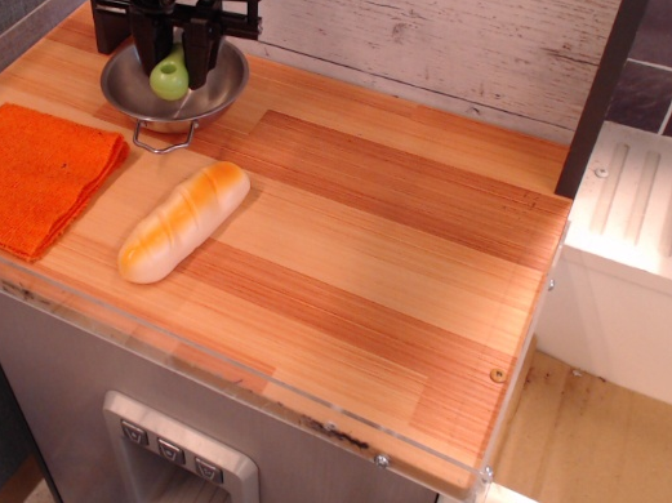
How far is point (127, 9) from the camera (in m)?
0.461
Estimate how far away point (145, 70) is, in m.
0.479
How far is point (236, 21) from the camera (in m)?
0.448
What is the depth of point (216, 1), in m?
0.449
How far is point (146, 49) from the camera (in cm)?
46.6
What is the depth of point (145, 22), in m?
0.452
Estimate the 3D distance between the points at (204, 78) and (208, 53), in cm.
2.0
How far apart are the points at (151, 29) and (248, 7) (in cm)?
6.0
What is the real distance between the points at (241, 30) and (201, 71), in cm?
3.7
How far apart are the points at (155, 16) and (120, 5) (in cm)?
2.2
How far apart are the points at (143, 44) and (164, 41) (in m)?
0.022
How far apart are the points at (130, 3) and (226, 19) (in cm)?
5.6
